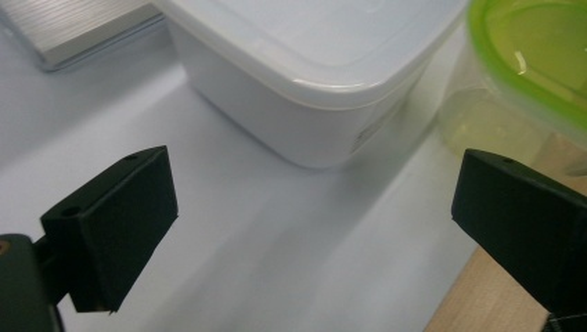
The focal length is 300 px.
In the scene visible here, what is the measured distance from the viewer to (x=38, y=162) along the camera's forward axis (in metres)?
0.151

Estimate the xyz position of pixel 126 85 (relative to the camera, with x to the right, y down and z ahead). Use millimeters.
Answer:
(-100, -48, 178)

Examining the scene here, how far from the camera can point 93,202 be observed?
0.208 feet

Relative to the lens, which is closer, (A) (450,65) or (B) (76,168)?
(B) (76,168)

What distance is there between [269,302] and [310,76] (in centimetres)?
9.1

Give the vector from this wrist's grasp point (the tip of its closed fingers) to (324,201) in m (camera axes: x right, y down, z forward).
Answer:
(0.005, 0.015, 0.037)

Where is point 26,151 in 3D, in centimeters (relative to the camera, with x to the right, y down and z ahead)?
(-13.7, -0.8, 15.3)

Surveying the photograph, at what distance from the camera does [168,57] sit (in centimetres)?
19.1

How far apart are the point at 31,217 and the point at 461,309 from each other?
8.12 inches

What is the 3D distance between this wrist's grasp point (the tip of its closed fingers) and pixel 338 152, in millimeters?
34

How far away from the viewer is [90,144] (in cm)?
15.7

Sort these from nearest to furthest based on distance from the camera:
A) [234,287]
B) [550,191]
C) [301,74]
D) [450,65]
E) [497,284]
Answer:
[550,191]
[301,74]
[234,287]
[497,284]
[450,65]

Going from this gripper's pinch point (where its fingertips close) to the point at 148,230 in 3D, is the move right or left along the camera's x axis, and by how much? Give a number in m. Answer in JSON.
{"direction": "left", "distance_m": 0.049}

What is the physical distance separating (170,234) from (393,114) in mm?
135

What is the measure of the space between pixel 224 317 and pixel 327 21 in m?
0.201

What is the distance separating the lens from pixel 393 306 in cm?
12.6

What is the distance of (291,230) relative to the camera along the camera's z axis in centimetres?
14.0

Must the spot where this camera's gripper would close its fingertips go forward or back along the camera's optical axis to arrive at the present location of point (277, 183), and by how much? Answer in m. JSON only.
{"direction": "forward", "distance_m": 0.040}

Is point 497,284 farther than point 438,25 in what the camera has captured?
Yes

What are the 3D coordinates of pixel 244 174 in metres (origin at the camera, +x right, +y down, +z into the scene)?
(-0.025, 0.004, 0.153)

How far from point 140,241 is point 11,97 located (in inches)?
6.38

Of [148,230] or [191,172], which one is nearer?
[148,230]

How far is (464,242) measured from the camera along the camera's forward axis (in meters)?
0.142

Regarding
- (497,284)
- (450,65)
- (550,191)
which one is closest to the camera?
(550,191)

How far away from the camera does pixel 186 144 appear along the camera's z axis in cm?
16.0

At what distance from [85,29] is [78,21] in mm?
10

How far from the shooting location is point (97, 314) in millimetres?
114
